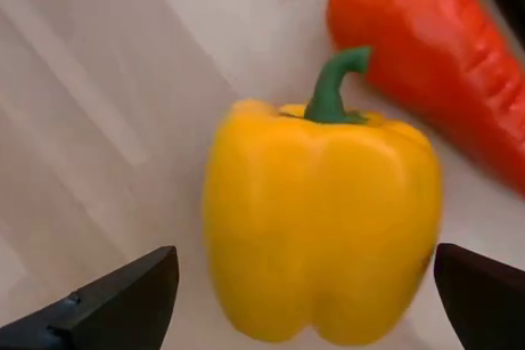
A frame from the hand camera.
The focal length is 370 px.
Question: Compute the lateral displacement of the yellow pepper at (321, 220) from the center of the fingertips.
Answer: Right: 4 millimeters.

Question: how far r the fingers from the red pepper at (473, 104)
[A] 44 millimeters
[B] 77 millimeters
Answer: [B]

